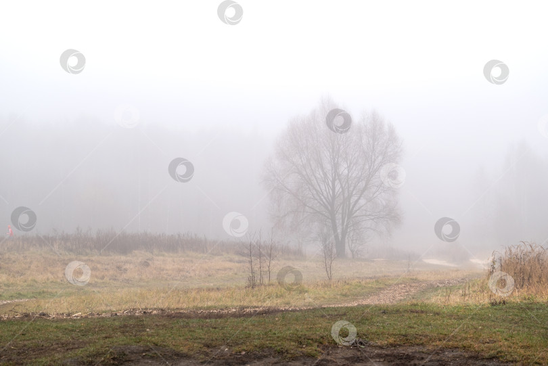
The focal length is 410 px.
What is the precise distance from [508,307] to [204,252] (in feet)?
86.6

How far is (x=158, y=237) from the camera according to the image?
3450 centimetres

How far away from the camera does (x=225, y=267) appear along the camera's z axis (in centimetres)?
2814

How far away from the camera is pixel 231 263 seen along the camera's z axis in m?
30.2

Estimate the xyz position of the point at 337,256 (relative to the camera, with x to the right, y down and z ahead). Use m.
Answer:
(6.12, 7.06, 39.56)

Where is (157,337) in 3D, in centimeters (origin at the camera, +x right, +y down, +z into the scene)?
(-227, 300, 803)

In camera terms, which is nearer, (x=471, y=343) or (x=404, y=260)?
(x=471, y=343)

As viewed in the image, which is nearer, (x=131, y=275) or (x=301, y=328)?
(x=301, y=328)

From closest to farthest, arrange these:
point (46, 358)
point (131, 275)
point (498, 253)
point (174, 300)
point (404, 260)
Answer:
point (46, 358) < point (174, 300) < point (498, 253) < point (131, 275) < point (404, 260)

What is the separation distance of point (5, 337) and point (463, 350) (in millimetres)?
8689

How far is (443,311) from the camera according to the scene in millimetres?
10914

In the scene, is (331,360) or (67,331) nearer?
(331,360)

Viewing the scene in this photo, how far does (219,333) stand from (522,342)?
18.6 feet

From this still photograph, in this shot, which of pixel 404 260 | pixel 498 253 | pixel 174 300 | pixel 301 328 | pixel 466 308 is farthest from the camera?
pixel 404 260

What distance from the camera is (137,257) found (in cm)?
2930

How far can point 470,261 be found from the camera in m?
45.7

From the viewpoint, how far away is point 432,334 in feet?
26.5

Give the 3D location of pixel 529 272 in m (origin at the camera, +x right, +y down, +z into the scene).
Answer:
(8.88, 3.11, 14.38)

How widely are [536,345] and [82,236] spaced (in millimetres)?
31014

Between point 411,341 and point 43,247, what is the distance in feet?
93.1

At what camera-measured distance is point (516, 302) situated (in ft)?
38.9

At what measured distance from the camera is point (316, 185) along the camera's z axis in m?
40.6

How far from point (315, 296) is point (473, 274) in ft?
53.1
